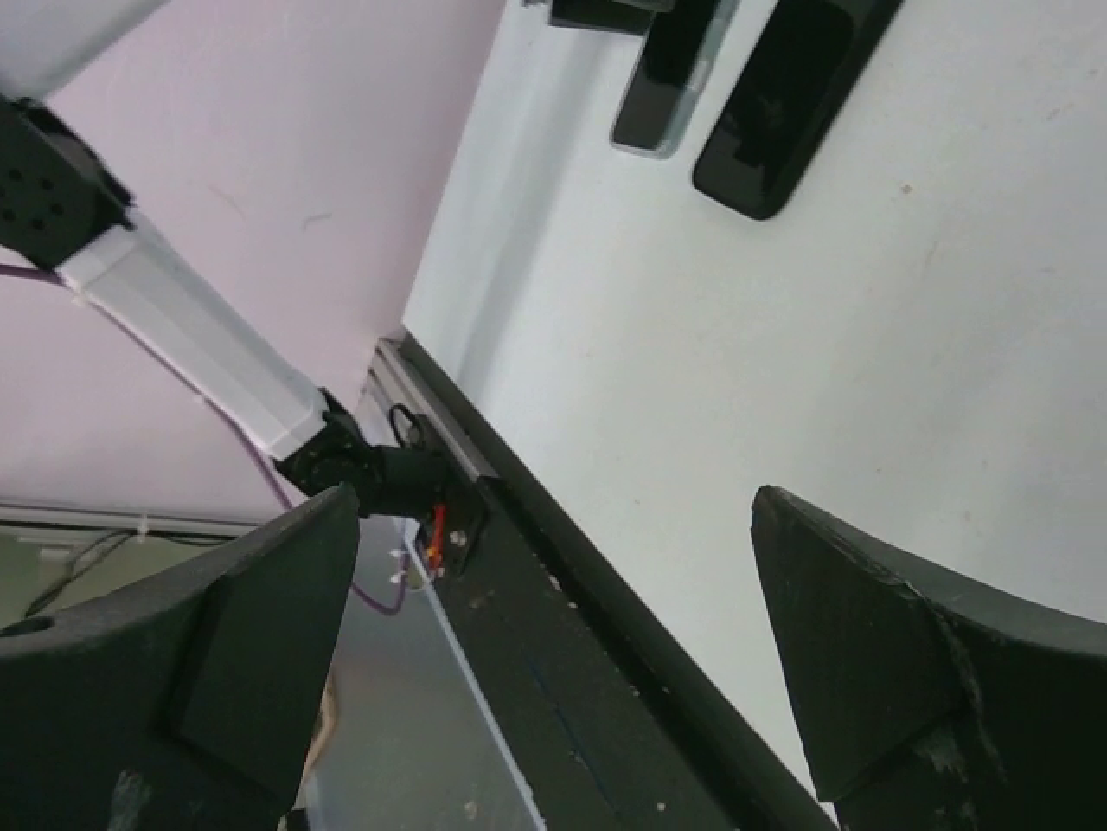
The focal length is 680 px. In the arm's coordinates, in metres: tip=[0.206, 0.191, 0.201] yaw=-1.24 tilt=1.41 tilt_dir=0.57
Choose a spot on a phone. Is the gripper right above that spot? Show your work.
Phone: at (817, 44)
Going straight down, the gripper lands at: (969, 576)
Gap right in the image ≈ -0.002 m
Gap up in the image ≈ 0.262 m
Image right, in the arm's axes = (cos(yaw), sin(yaw)) = (cos(-1.24), sin(-1.24)) = (0.325, -0.946)
Image up, in the arm's axes = (-sin(yaw), cos(yaw)) = (0.946, 0.325)
Move = gap right * image right + gap up * image up = -0.002 * (0.325, -0.946) + 0.262 * (0.946, 0.325) = (0.247, 0.087) m
Target = tip + move = (0.206, 0.191) + (0.247, 0.087) = (0.453, 0.278) m
Length of the move = sqrt(0.247^2 + 0.087^2) = 0.262 m
Lined up (within 0.02 m)? 0.262 >= 0.02, so no
